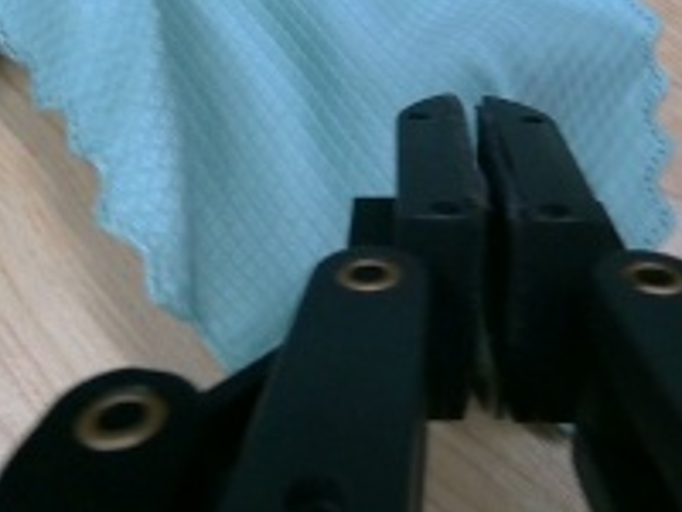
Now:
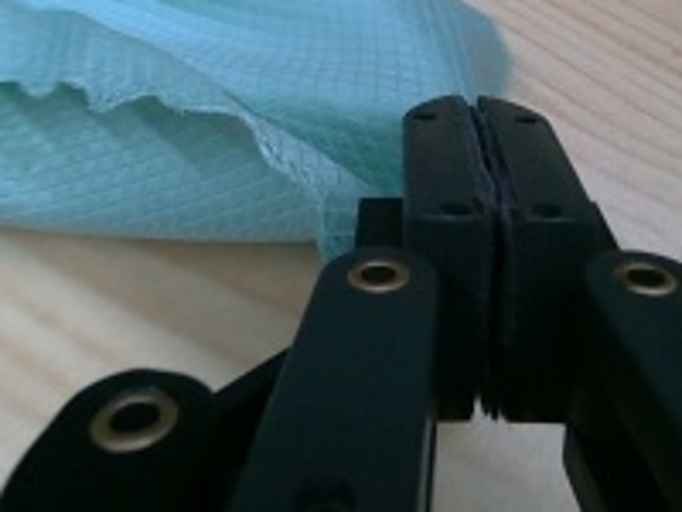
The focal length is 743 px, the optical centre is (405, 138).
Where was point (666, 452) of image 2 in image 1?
on the gripper
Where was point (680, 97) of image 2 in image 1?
out of view
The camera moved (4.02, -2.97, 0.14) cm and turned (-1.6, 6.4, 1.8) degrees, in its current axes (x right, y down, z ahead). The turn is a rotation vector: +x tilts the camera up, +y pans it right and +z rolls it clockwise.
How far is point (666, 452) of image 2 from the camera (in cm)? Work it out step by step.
Match in image 1: it moves with the camera, so can't triangulate
Estimated depth: about 5.6 cm
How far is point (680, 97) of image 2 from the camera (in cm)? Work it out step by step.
Match in image 1: out of view, so can't triangulate
Estimated depth: about 16.0 cm
